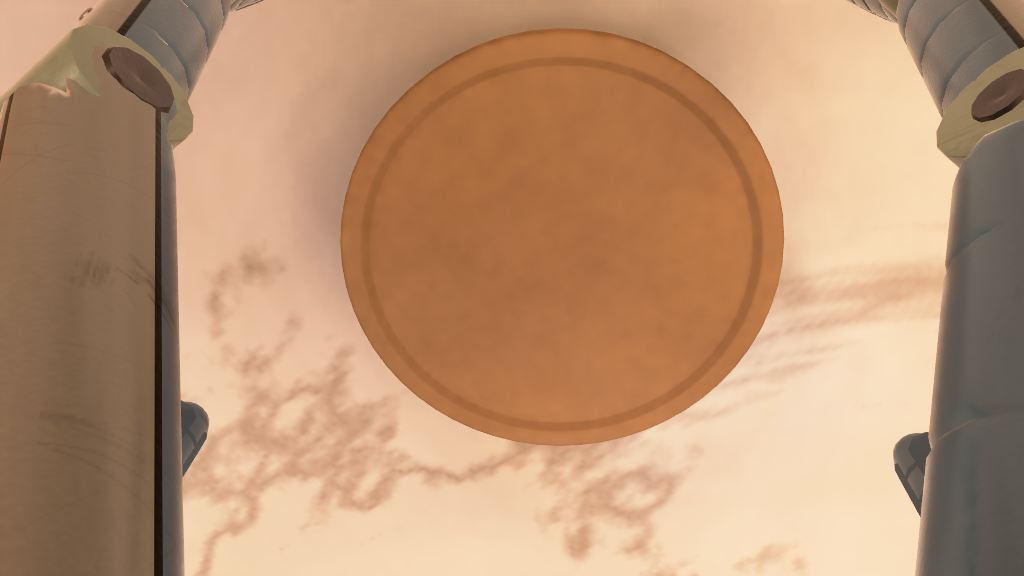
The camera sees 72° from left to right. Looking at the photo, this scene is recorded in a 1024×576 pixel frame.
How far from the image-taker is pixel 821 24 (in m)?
0.189

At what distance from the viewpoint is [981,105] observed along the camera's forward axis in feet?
0.221

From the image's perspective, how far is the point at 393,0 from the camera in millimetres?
193

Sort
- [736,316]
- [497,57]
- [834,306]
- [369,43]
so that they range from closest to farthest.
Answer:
1. [497,57]
2. [736,316]
3. [369,43]
4. [834,306]

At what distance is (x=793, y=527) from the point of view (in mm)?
258

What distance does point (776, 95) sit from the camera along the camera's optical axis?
7.77 inches

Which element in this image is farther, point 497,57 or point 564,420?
point 564,420

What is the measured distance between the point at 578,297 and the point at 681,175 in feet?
0.123

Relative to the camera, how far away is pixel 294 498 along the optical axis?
0.264 m

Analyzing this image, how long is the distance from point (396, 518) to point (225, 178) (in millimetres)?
137

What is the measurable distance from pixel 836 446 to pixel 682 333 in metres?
0.106

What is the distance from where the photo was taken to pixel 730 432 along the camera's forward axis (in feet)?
0.796

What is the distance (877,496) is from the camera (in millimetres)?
250

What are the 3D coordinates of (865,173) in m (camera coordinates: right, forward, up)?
(0.102, 0.205, 0.033)

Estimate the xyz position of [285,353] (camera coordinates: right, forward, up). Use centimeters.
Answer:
(-7.6, 23.9, -2.2)

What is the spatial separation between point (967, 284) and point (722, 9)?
0.154 metres

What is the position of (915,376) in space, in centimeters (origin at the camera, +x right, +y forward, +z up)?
(13.1, 23.0, -2.9)

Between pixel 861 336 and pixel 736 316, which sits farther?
pixel 861 336

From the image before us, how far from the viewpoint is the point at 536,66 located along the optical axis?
0.151m

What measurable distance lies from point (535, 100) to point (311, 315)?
0.117 m

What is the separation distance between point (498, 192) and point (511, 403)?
57mm

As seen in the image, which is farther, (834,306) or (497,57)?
(834,306)

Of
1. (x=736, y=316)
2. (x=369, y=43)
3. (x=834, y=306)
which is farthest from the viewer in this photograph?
(x=834, y=306)
